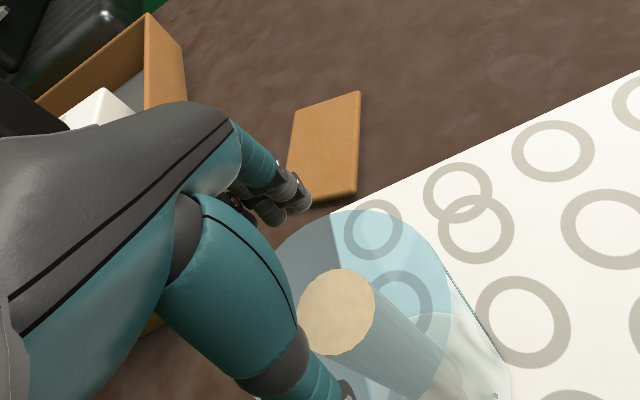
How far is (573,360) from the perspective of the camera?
0.895 feet

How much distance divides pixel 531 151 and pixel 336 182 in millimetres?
194

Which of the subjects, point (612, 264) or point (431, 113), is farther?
point (431, 113)

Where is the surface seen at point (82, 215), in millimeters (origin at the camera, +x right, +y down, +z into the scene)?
(-37, 2, 63)

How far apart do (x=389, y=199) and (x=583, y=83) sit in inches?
8.29

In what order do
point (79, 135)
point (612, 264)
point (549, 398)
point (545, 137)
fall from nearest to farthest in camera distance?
point (79, 135)
point (549, 398)
point (612, 264)
point (545, 137)

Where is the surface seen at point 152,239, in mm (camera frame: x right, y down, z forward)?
(-30, 7, 72)

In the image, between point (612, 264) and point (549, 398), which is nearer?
point (549, 398)

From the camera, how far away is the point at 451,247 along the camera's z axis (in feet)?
1.17

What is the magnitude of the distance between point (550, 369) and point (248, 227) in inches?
10.69

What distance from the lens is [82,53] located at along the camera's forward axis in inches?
35.51

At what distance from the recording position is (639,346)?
26.0 centimetres

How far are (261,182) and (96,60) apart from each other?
2.862 feet

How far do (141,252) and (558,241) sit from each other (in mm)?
328

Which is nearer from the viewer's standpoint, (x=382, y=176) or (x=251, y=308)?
(x=251, y=308)

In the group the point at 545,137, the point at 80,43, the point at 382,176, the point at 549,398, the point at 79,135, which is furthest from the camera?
the point at 80,43

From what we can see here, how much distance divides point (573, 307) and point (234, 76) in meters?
0.62

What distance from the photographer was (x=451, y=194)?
0.38 meters

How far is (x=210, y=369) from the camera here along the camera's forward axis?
421 millimetres

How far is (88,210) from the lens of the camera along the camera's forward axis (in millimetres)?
64

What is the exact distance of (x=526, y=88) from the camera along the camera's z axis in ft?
1.35

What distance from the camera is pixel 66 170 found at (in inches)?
2.57

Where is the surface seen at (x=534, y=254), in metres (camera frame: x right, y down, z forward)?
(0.168, 0.043, 0.319)
